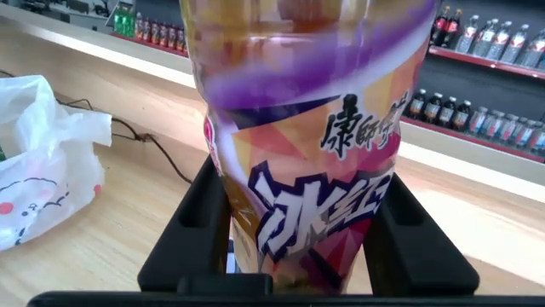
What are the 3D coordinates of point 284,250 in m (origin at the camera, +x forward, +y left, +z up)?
(0.080, -0.004, -0.028)

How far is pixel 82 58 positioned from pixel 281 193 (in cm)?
71.8

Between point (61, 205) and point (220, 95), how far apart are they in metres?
0.349

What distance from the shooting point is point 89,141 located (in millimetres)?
386

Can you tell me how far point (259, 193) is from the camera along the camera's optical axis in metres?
0.072

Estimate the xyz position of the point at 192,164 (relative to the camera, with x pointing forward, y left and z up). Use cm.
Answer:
(54.0, 15.6, -2.0)

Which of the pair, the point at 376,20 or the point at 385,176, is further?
the point at 385,176

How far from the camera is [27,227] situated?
0.284 metres

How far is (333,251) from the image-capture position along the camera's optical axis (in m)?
0.083

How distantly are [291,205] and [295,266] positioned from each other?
2.4cm

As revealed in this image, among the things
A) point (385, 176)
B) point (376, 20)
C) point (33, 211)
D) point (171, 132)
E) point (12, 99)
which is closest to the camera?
point (376, 20)

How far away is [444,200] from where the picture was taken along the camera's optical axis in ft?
1.412

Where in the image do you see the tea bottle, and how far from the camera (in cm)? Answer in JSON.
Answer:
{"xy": [303, 128], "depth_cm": 6.0}

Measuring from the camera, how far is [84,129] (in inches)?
14.98

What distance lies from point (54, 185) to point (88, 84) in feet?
1.327

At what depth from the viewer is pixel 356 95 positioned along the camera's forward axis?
57mm

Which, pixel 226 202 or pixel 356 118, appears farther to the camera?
pixel 226 202

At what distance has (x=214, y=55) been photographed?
5.8 centimetres
